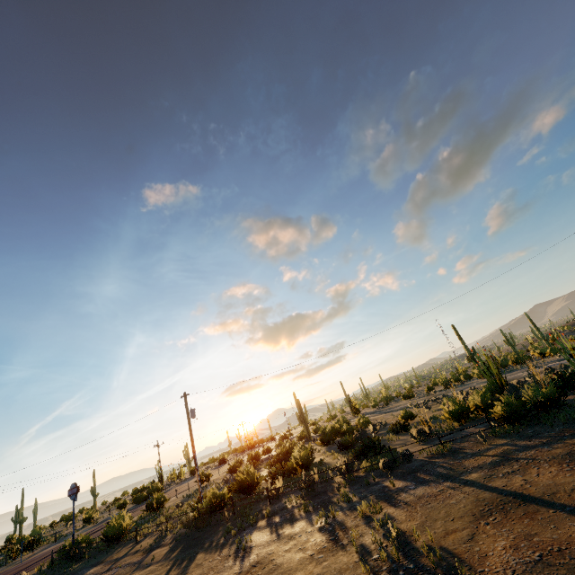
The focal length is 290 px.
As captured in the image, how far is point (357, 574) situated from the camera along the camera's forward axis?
7.30 metres

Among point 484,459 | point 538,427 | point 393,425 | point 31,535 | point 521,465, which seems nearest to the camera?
point 521,465

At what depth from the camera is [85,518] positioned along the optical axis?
4091 centimetres

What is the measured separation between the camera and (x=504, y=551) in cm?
617

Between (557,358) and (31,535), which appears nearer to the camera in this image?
(557,358)

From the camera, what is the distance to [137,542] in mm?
18859

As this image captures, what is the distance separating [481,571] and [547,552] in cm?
133

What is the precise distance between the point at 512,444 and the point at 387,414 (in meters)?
37.9

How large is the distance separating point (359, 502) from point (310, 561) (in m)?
4.38

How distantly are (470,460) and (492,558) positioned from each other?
304 inches

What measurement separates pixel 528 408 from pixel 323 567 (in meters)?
13.3

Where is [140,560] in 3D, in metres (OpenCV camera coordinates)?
(-7.69, 14.27, 15.05)

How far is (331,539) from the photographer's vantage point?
9.74 meters

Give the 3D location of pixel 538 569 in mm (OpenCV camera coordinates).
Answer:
(4702, 5273, 5383)

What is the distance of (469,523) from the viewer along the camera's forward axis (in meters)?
7.81

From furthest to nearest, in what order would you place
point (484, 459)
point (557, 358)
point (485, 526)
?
1. point (557, 358)
2. point (484, 459)
3. point (485, 526)

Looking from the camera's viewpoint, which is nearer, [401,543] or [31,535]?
[401,543]

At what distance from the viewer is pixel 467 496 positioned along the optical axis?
30.7ft

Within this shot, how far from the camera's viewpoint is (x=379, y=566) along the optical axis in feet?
24.1

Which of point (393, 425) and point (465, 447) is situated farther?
point (393, 425)

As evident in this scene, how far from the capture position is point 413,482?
1233 cm

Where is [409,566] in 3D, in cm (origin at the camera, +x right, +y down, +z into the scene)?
(291, 666, 686)

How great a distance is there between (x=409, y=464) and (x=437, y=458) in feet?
5.03
